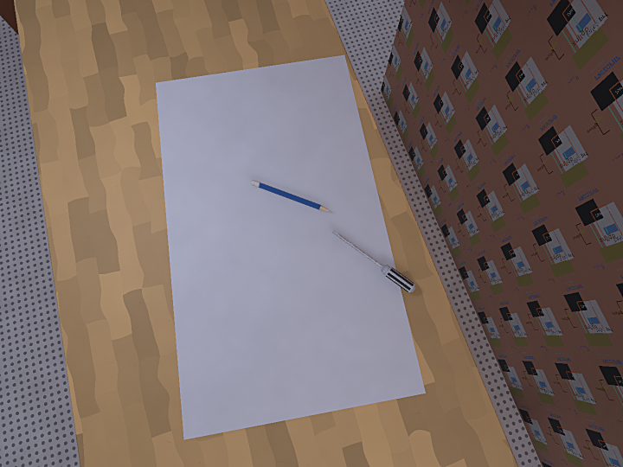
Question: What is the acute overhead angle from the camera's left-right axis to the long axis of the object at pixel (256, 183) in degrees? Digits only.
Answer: 21

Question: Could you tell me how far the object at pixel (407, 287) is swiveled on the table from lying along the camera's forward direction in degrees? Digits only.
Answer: 53

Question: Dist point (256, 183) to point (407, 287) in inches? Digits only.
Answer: 10.1

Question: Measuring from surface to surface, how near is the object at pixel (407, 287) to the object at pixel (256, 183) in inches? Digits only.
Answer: 1.1

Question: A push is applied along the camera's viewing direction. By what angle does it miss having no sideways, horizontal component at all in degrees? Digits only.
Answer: 16

